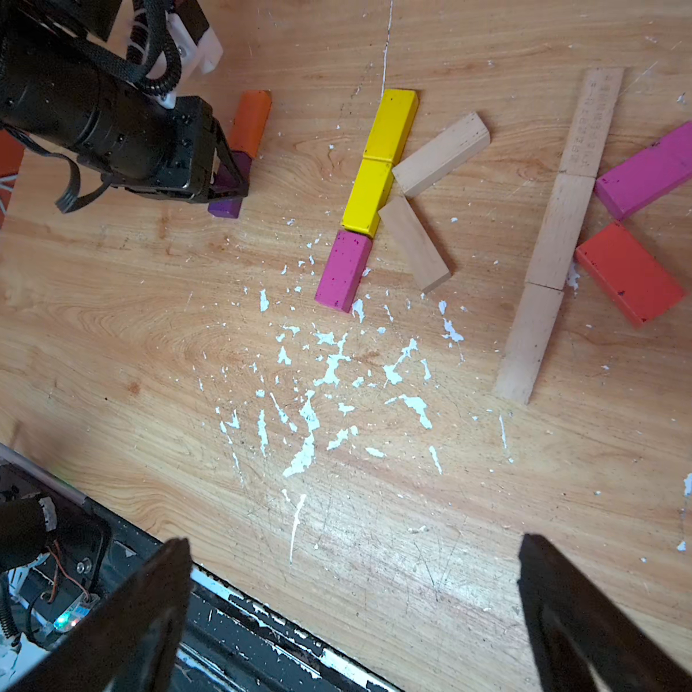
In which direction, leftward or rightward from the camera, would a sideways sweep of the orange block at (x=254, y=106) bring it into contact with the red block at (x=619, y=263)? rightward
Seen by the camera, which item is not farther right, the magenta block at (x=350, y=248) or the purple block at (x=662, y=166)? the magenta block
Turned a quarter turn clockwise, would the red block at (x=619, y=263) sit above the orange block at (x=254, y=106) in the picture? no
